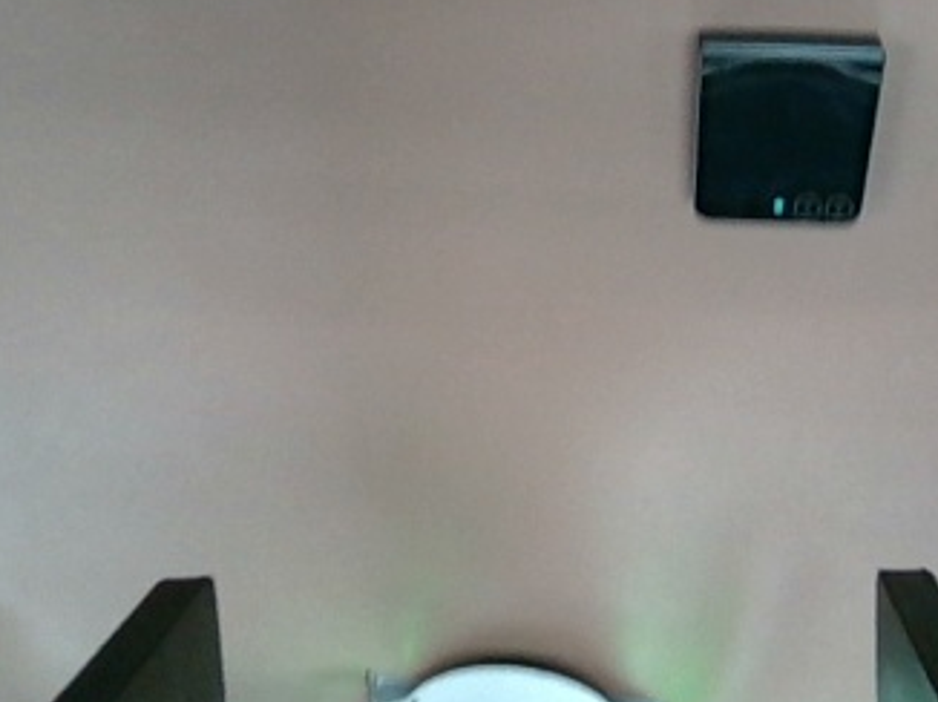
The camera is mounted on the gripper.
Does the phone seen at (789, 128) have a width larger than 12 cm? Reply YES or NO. NO.
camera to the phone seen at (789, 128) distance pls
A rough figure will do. ~45 cm.
